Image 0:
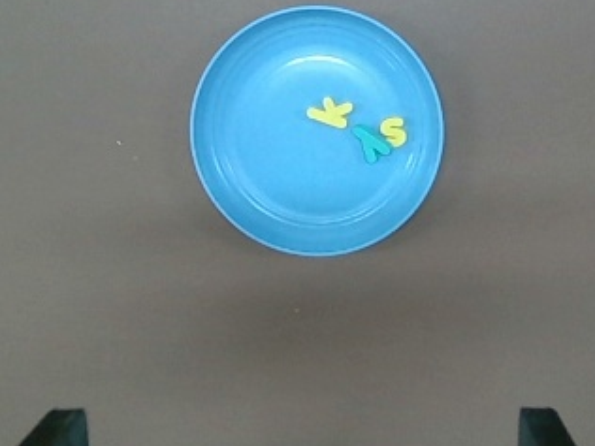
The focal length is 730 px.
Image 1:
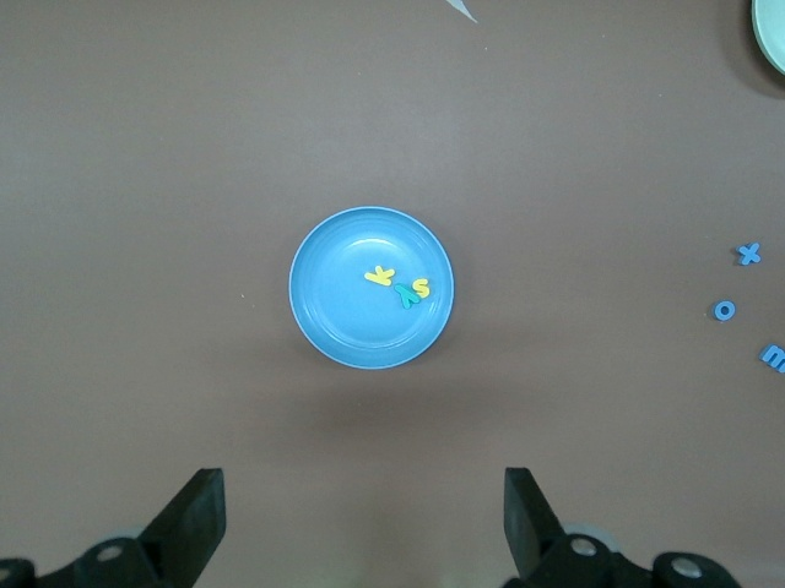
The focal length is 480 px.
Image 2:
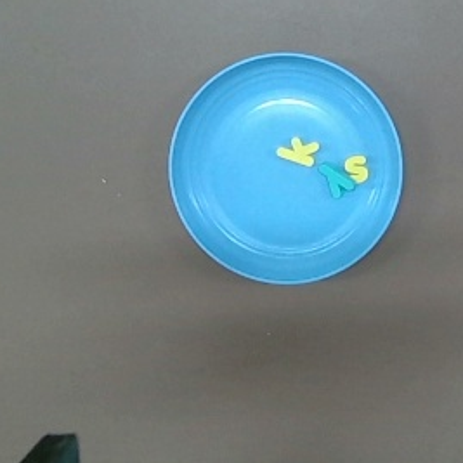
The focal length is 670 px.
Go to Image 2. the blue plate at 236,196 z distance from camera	0.587 meters
